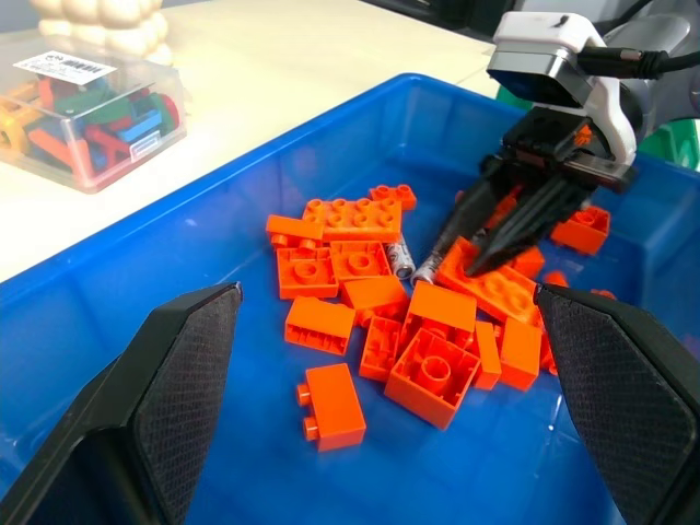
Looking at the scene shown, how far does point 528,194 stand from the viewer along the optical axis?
0.833 feet

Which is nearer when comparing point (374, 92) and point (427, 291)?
point (427, 291)

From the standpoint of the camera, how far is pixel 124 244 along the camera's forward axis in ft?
0.56

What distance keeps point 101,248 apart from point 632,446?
0.17 m

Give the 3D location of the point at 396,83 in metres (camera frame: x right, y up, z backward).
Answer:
(0.035, 0.136, -0.322)

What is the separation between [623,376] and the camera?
0.07 meters

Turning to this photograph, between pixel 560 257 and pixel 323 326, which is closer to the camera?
pixel 323 326

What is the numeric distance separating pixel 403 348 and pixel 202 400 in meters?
0.14

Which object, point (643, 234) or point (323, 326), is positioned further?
point (643, 234)

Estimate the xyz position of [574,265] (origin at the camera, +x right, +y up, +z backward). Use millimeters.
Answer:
(146, 0, -278)

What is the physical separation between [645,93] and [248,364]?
0.830 feet

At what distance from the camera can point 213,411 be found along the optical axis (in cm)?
8.2

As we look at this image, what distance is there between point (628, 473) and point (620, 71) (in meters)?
0.17

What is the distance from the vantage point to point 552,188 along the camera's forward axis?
22.6cm

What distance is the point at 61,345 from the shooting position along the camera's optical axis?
0.538 feet

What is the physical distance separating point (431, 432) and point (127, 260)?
147 millimetres

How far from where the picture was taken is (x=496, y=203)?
0.26 metres

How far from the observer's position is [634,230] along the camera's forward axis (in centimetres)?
30.6

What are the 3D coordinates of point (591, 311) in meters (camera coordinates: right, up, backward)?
(0.045, -0.009, -0.080)

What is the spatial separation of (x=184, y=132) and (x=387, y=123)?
16.5 centimetres

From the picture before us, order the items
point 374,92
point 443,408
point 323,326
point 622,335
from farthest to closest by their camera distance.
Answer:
point 374,92 > point 323,326 > point 443,408 > point 622,335

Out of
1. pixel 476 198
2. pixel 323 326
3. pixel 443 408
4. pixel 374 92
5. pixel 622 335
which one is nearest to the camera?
pixel 622 335

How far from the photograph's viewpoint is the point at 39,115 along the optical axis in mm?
260
